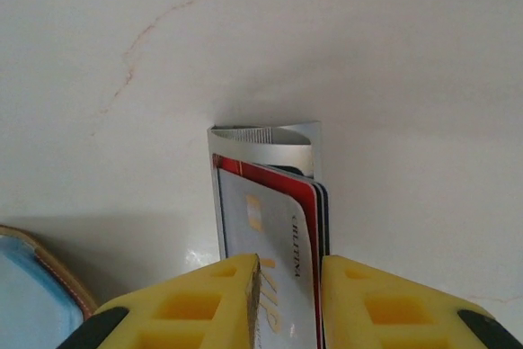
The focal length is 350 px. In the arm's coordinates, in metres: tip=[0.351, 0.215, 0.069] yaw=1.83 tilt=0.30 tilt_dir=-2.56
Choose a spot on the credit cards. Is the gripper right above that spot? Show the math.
Credit cards: pixel (270, 225)
Spot straight below the gripper: (291, 266)
Offset right in the image ~ -0.007 m
Offset up in the image ~ 0.007 m
Image right, in the arm's axes = (cos(yaw), sin(yaw)) = (cos(1.83), sin(1.83)) = (-0.256, 0.967)
Image up, in the arm's axes = (-sin(yaw), cos(yaw)) = (-0.967, -0.256)
Move = offset right * image right + offset up * image up = -0.007 * (-0.256, 0.967) + 0.007 * (-0.967, -0.256) = (-0.005, -0.009) m
New position = tip + move = (0.351, 0.215) + (-0.005, -0.009) = (0.346, 0.206) m
Length of the move = sqrt((-0.005)**2 + (-0.009)**2) = 0.010 m
Lined up (within 0.02 m)? 0.010 < 0.02, so yes
